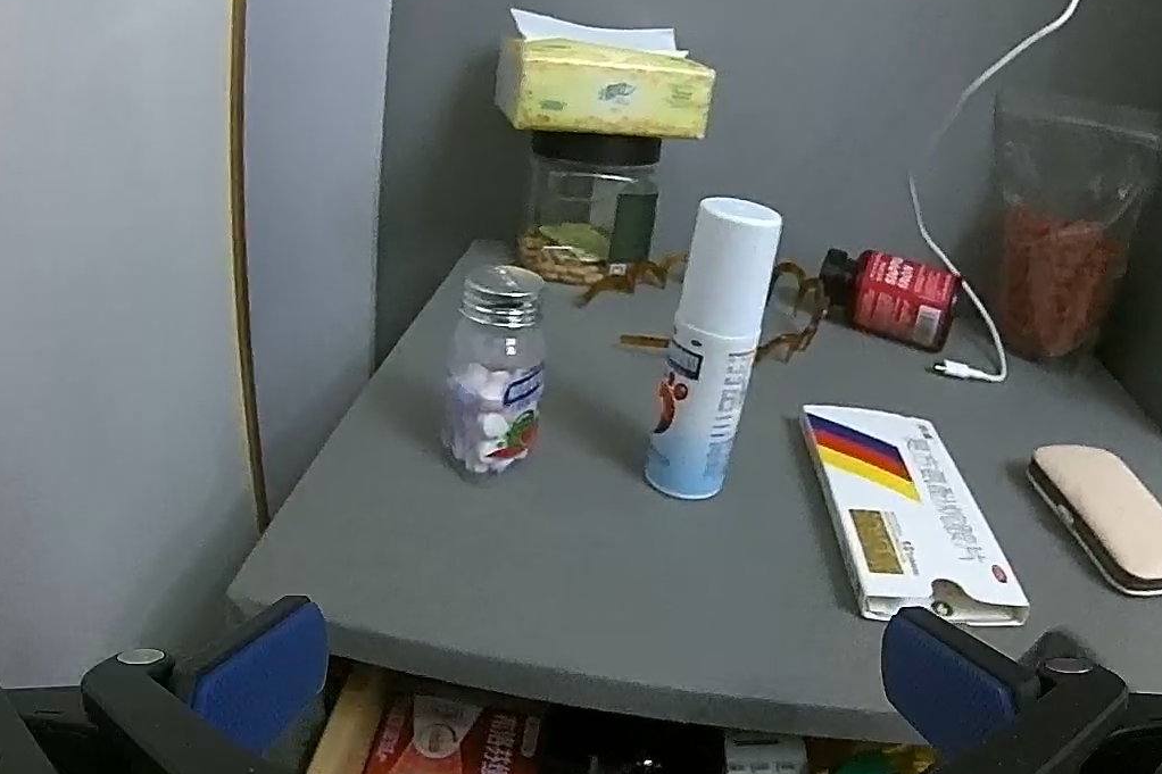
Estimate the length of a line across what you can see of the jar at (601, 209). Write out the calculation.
Physical size ≈ 8.9 cm
Edge pixels: (528, 201), (656, 215)
Apparent size = √((656 - 528)² + (215 - 201)²) = 129 px
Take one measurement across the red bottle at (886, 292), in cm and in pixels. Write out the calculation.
Physical size ≈ 5.6 cm
Edge pixels: (875, 334), (897, 257)
Apparent size = √((897 - 875)² + (334 - 257)²) = 80 px
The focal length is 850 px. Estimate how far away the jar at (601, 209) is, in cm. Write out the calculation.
Distance = focal length · physical size / apparent size = 850 · 8.9 / 129 = 58.6 cm
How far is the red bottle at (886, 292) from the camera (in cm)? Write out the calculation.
Distance = focal length · physical size / apparent size = 850 · 5.6 / 80 = 59.5 cm
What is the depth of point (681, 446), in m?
0.37
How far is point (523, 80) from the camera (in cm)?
49.5
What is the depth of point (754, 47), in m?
0.59
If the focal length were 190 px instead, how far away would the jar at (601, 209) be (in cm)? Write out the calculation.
Distance = focal length · physical size / apparent size = 190 · 8.9 / 129 = 13.1 cm
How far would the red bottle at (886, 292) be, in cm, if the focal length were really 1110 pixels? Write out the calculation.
Distance = focal length · physical size / apparent size = 1110 · 5.6 / 80 = 77.7 cm
